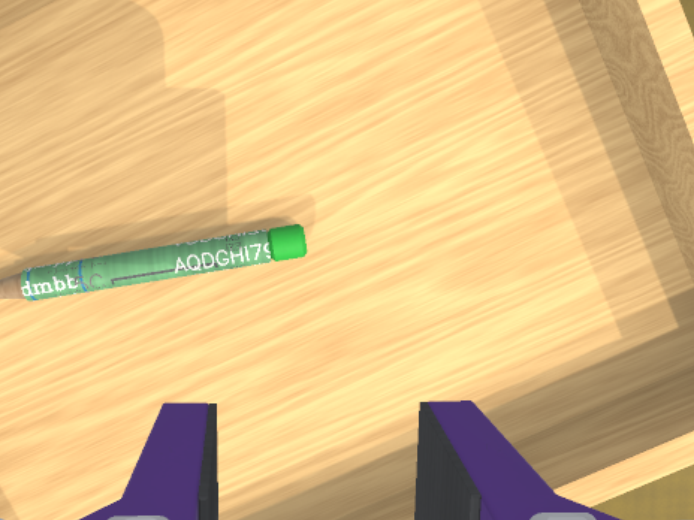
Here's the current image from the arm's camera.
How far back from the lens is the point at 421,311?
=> 18.5 centimetres
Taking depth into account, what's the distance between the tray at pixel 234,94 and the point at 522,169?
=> 7.4 centimetres
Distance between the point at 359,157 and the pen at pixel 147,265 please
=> 5.9 centimetres
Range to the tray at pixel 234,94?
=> 16.7 centimetres
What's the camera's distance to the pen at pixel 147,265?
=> 16.6 centimetres
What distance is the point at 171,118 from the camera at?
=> 16.7 centimetres
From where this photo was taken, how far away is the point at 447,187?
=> 17.8 centimetres
